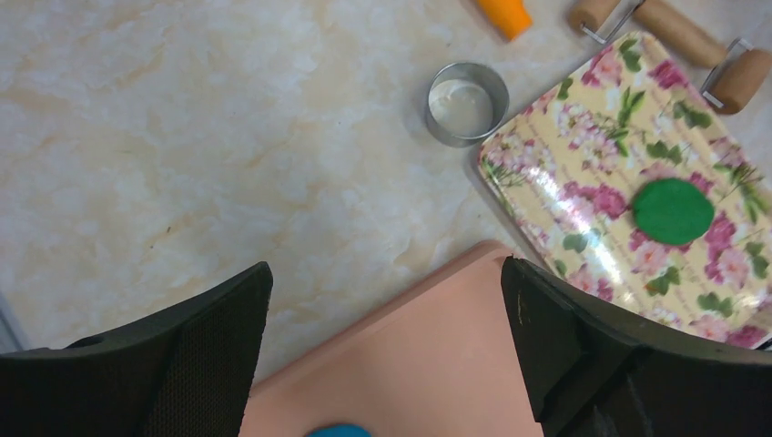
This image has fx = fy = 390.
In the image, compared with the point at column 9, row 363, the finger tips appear higher.
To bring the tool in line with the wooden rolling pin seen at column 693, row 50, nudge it right.
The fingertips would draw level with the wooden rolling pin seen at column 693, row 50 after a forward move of 0.274 metres.
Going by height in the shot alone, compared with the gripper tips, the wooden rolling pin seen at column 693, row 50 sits higher.
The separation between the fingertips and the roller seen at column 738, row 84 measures 0.405 metres.
